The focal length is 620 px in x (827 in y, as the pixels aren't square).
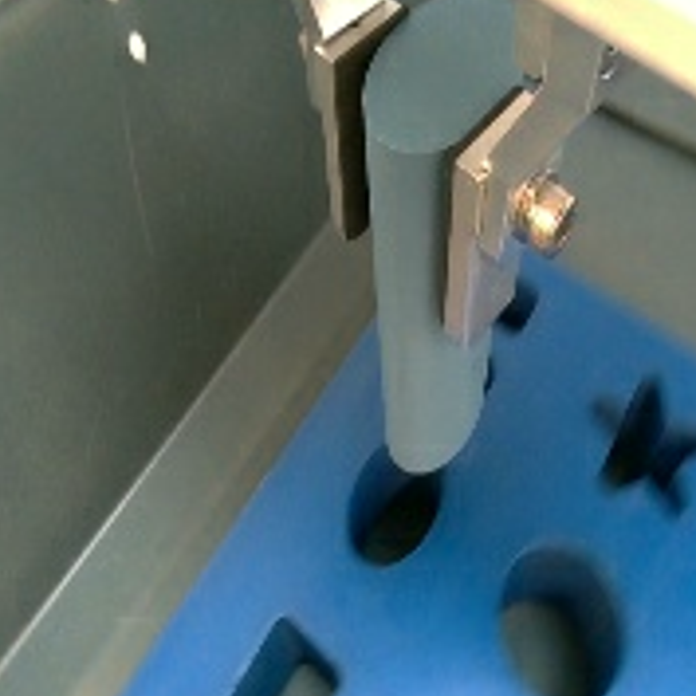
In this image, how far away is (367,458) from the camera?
234 millimetres

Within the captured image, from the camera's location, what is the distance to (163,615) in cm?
26.4

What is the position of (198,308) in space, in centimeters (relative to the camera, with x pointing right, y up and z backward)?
(-7.2, 1.4, -30.3)

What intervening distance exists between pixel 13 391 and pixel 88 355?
31mm

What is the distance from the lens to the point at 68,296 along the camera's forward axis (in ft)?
0.833

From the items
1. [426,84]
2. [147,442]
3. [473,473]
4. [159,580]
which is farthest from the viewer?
[147,442]

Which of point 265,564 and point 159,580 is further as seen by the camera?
point 159,580

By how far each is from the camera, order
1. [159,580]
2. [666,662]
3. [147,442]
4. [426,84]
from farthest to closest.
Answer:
1. [147,442]
2. [159,580]
3. [666,662]
4. [426,84]

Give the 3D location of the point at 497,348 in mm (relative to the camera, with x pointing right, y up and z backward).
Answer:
(62, 0, -251)

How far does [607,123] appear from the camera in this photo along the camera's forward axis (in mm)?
375

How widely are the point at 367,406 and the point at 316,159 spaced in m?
0.139

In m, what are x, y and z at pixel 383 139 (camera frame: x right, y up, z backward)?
(0.007, 0.029, -0.115)

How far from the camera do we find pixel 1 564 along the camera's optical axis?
0.834ft

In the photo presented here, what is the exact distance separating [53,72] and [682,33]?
22.6cm

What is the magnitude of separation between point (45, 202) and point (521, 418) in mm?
192

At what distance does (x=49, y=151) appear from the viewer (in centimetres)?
23.7

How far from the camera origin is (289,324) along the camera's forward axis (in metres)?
0.328

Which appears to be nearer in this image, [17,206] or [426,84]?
[426,84]

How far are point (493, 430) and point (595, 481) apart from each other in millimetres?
40

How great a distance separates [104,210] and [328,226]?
0.133 meters

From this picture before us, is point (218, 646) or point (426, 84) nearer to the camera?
point (426, 84)

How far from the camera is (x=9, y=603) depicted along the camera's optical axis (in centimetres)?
26.0

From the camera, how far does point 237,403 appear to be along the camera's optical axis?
1.014 feet
